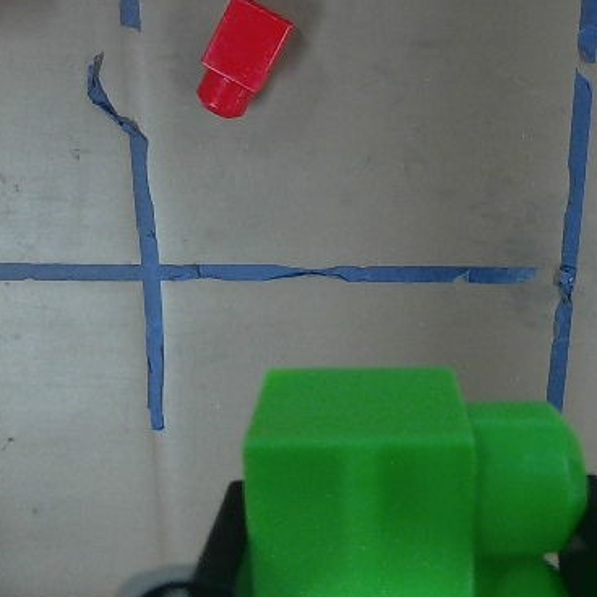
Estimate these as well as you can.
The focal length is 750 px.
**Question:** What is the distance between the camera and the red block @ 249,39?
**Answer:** It's about 14.3 inches away.

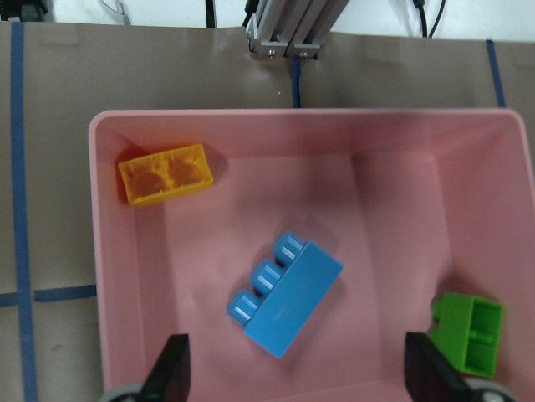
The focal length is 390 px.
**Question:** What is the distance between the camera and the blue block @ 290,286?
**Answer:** It's about 12.7 inches away.

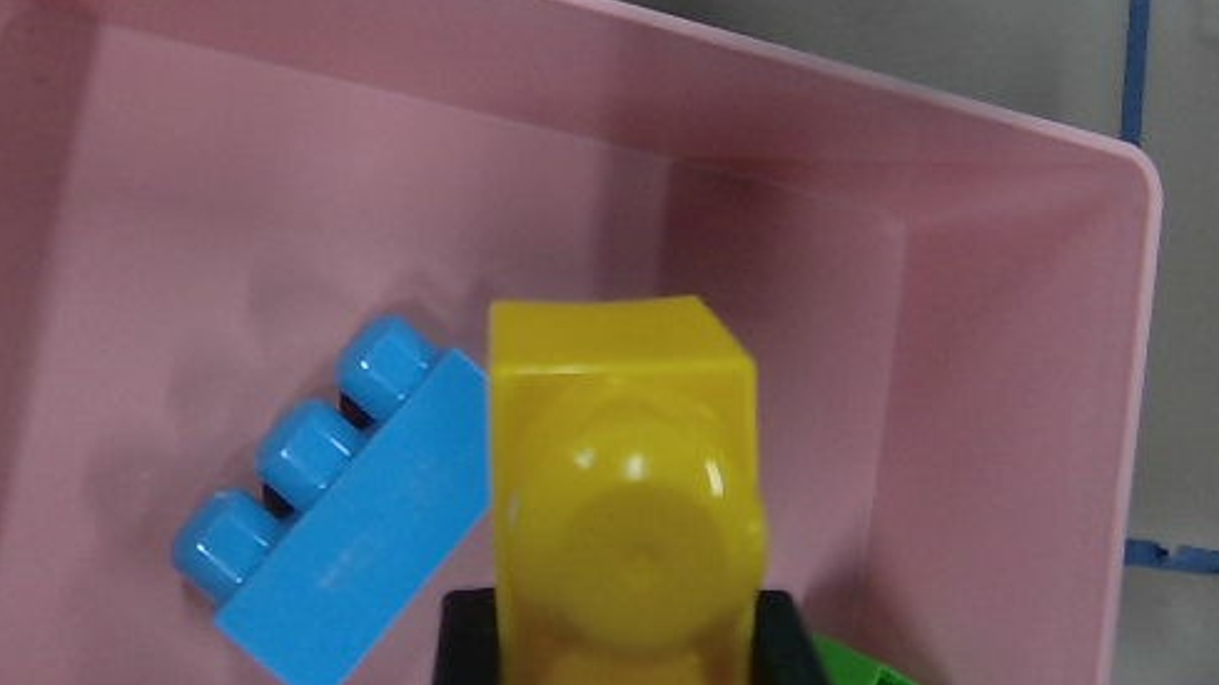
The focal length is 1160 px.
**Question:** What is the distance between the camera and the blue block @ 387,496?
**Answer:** It's about 12.4 inches away.

